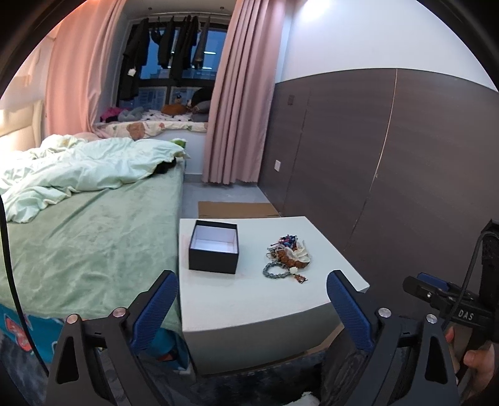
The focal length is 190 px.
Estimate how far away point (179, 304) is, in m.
0.329
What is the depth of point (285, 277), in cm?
41.8
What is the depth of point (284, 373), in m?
0.531
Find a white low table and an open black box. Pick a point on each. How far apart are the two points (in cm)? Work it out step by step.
White low table: at (249, 300), depth ≈ 34.6 cm
Open black box: at (213, 260), depth ≈ 38.0 cm
Gap in the image plane ≈ 10.2 cm
Depth gap = 38.0 - 34.6 = 3.4 cm
Distance = sqrt(gap in the image plane^2 + depth gap^2) = sqrt(10.2^2 + 3.4^2) = 10.8 cm
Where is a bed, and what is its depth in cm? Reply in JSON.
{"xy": [93, 243], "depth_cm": 37.2}
